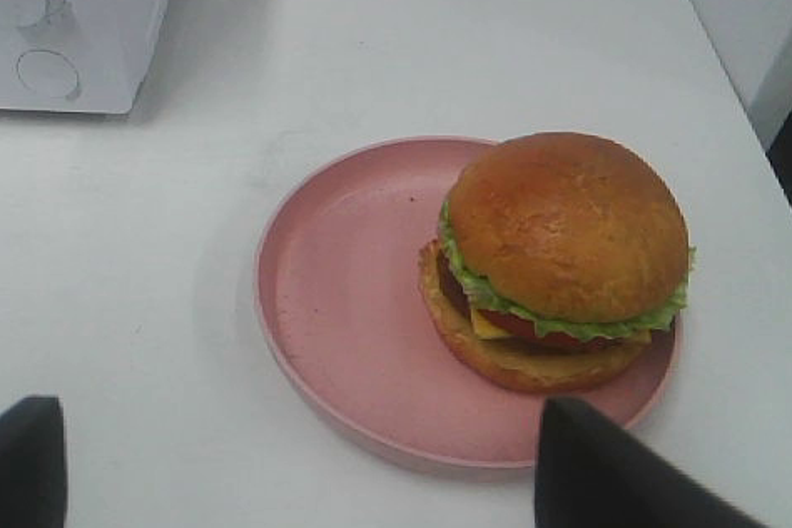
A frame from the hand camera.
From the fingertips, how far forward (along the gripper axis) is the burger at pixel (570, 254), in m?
It's 0.224 meters.
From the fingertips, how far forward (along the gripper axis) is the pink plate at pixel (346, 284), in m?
It's 0.307 meters.
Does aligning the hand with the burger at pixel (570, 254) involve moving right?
yes
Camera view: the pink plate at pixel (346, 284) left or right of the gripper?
Looks like right.
